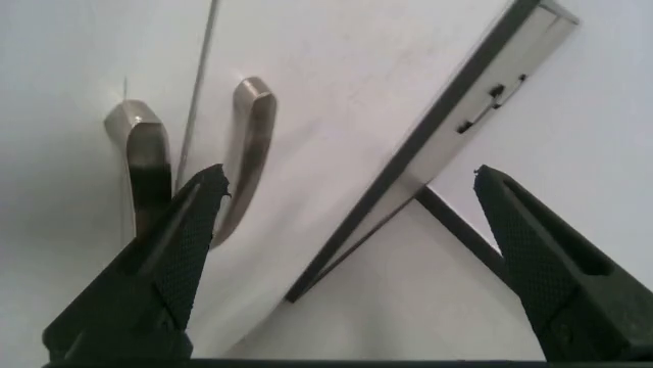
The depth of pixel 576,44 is 81 centimeters.
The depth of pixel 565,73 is 85 centimeters.
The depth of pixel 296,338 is 79 centimeters.
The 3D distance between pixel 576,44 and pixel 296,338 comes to 98 centimeters.
